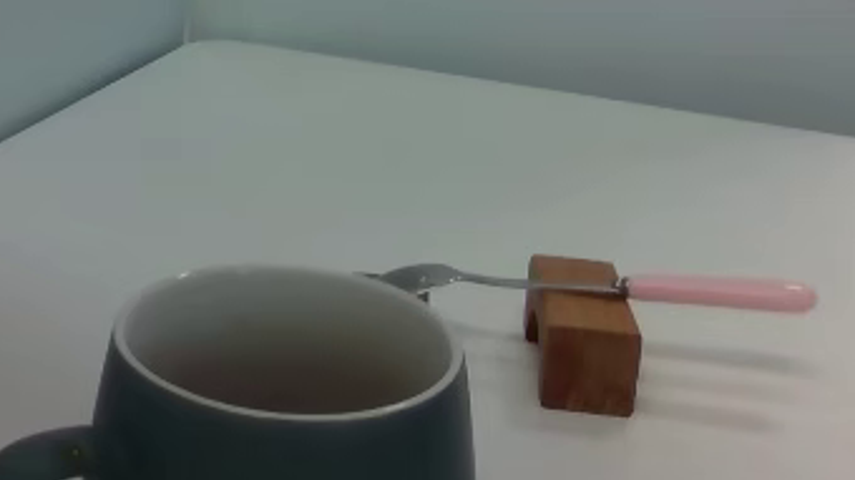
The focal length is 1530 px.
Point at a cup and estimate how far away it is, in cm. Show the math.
Pixel: (275, 456)
Opposite edges: (16, 443), (471, 443)
Size in pixels = 471 - 16 = 455 px
Real size ~ 9.7 cm
Distance from the camera = focal length * real size / size in pixels = 1530 * 9.7 / 455 = 32.6 cm
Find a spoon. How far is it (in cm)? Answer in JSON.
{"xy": [655, 287], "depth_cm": 53.5}
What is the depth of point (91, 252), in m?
0.612
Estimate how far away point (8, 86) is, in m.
0.746
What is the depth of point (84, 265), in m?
0.600
